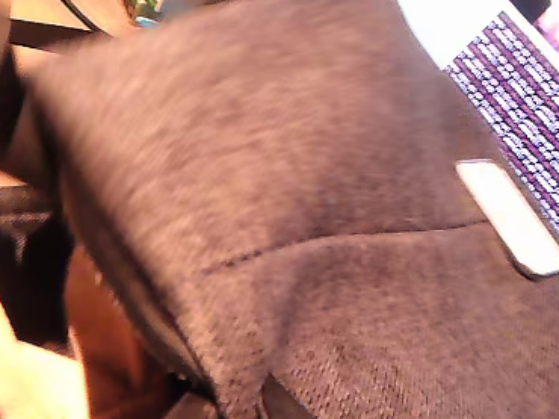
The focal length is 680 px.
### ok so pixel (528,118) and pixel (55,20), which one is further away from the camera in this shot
Pixel (55,20)

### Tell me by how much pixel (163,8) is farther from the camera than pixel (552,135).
0.164 m

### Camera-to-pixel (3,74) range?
0.171 m

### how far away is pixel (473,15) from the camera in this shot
0.535 m

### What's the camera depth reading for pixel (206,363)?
0.111 m

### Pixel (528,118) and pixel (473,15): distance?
0.087 m

